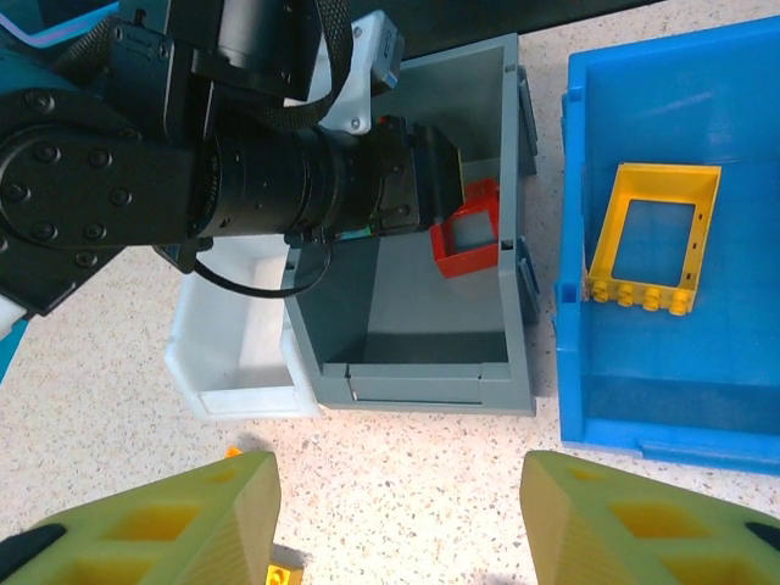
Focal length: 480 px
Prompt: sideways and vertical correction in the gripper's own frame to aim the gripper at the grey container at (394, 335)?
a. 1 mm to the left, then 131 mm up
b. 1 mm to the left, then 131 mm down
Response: b. 1 mm to the left, then 131 mm down

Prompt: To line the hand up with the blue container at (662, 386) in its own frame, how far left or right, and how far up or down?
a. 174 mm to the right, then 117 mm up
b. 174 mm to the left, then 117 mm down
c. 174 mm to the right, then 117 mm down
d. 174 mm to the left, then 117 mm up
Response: c. 174 mm to the right, then 117 mm down

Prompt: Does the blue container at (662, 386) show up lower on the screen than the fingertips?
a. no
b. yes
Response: a. no

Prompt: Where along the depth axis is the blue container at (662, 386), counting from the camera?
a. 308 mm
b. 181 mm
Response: a. 308 mm

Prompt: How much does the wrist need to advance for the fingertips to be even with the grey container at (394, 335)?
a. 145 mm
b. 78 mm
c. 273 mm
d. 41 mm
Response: c. 273 mm

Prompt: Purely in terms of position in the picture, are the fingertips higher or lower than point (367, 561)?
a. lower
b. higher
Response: b. higher

